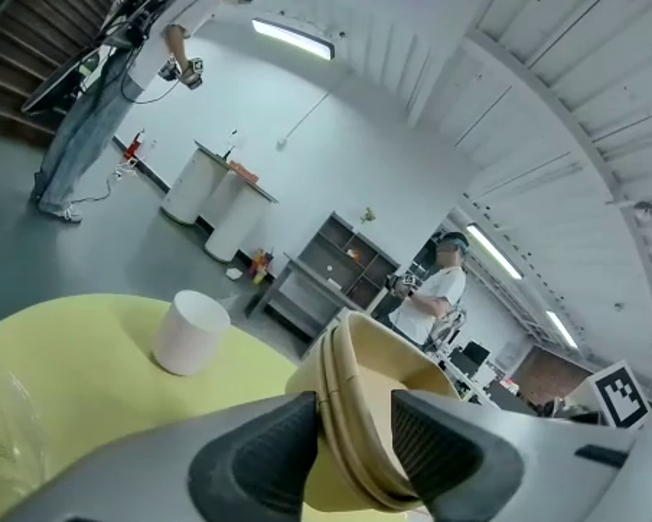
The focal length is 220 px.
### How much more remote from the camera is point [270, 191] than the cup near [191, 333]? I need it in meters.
1.99 metres

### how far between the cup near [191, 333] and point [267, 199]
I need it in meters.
1.77 metres

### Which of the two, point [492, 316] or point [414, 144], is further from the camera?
point [492, 316]

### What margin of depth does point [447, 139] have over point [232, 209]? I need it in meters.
0.28 metres

